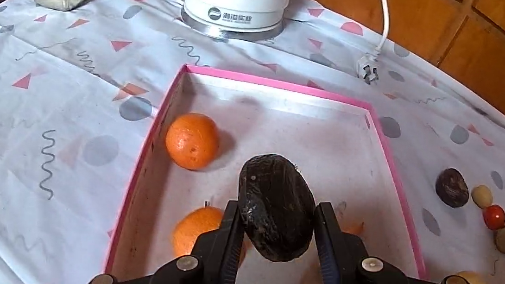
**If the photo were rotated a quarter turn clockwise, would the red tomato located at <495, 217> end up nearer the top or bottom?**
bottom

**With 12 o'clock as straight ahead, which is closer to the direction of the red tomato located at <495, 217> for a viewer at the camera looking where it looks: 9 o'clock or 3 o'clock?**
3 o'clock

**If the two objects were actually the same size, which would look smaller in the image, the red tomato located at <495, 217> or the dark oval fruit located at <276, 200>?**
the red tomato

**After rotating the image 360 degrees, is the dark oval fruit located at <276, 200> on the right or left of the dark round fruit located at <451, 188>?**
left

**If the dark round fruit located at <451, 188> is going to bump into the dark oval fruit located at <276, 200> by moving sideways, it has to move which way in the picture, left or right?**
left

